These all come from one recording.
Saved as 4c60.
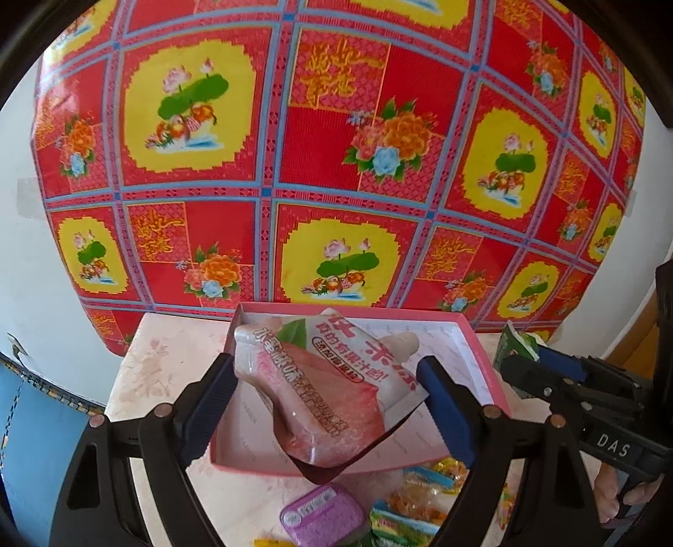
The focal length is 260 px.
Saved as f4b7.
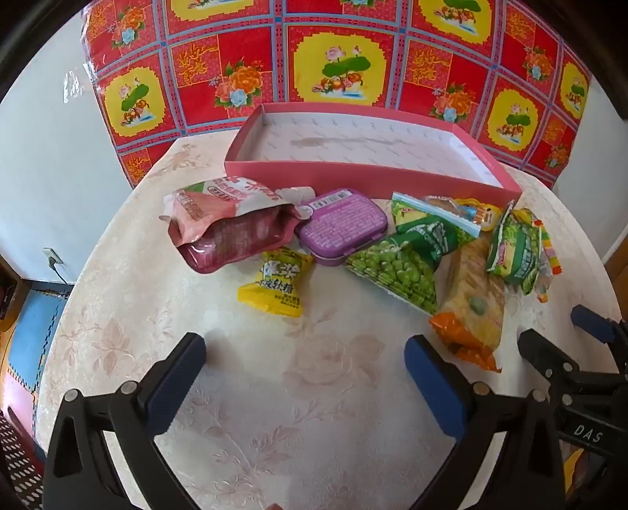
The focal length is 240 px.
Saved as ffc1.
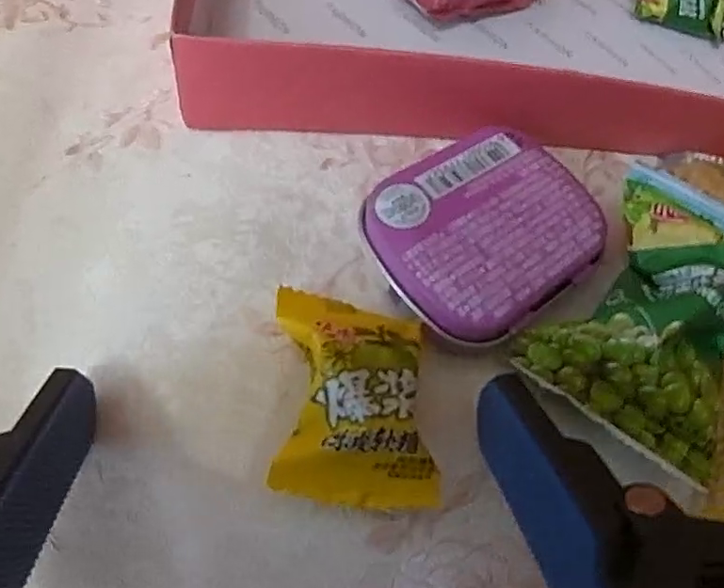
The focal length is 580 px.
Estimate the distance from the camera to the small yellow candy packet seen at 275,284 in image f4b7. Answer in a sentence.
The image puts the small yellow candy packet seen at 275,284 in image f4b7 at a depth of 113 millimeters.
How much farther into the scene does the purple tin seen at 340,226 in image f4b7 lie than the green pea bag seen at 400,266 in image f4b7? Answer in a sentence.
Relative to the camera, the purple tin seen at 340,226 in image f4b7 is deeper than the green pea bag seen at 400,266 in image f4b7 by 25 millimeters.
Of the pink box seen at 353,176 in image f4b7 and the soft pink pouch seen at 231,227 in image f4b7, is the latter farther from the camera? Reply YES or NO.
NO.
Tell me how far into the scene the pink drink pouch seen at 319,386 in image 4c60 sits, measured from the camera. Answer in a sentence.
The camera's distance to the pink drink pouch seen at 319,386 in image 4c60 comes out to 88 millimeters.
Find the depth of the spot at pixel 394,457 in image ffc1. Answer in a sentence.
From the lens, the spot at pixel 394,457 in image ffc1 is about 105 millimeters away.
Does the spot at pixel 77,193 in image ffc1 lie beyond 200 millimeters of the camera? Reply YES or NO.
NO.
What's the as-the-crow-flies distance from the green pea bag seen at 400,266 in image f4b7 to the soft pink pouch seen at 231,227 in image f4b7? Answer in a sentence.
The green pea bag seen at 400,266 in image f4b7 and the soft pink pouch seen at 231,227 in image f4b7 are 83 millimeters apart.
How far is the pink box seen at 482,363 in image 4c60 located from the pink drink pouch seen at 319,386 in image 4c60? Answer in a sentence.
The direct distance between the pink box seen at 482,363 in image 4c60 and the pink drink pouch seen at 319,386 in image 4c60 works out to 257 millimeters.
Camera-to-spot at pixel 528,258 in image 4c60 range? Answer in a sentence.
The range from the camera to the spot at pixel 528,258 in image 4c60 is 256 millimeters.
